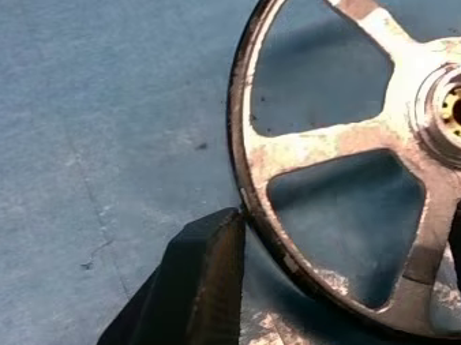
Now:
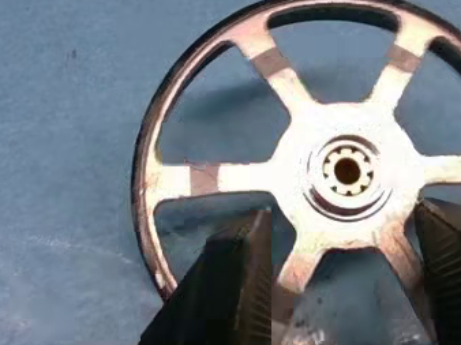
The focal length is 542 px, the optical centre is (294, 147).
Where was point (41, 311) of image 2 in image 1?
out of view
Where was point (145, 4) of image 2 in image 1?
out of view
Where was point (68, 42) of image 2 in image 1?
out of view
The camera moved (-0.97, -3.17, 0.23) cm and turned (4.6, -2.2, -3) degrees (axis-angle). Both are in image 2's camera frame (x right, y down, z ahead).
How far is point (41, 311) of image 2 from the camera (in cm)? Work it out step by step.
Match in image 1: out of view, so can't triangulate
Depth: about 11.1 cm
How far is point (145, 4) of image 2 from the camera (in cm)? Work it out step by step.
Match in image 1: out of view, so can't triangulate
Depth: about 15.4 cm
